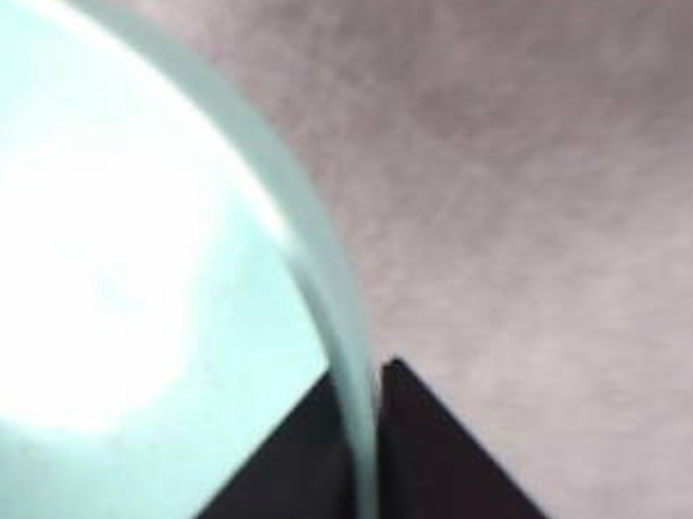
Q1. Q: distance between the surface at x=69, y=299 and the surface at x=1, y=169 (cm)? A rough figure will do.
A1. around 2 centimetres

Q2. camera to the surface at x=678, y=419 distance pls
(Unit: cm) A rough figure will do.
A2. around 26 centimetres

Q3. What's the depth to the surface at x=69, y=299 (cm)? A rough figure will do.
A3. around 16 centimetres

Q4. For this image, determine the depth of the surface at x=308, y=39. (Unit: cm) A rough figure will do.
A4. around 25 centimetres

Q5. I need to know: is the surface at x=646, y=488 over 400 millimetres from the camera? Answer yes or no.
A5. no

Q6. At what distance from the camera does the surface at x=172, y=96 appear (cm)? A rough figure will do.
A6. around 9 centimetres

